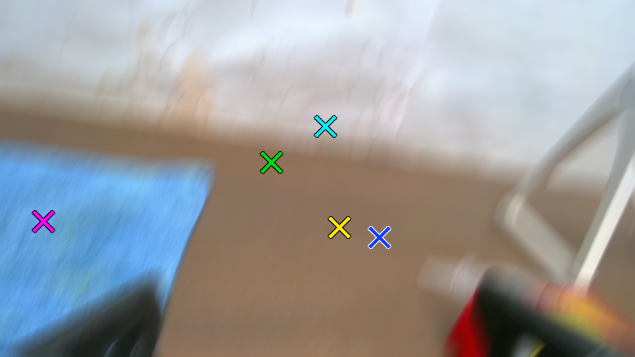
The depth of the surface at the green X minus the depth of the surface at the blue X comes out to 12cm.
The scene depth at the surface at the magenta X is 32cm.
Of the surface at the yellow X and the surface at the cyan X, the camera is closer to the surface at the yellow X.
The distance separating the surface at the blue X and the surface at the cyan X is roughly 28cm.
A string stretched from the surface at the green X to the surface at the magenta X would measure 30cm.
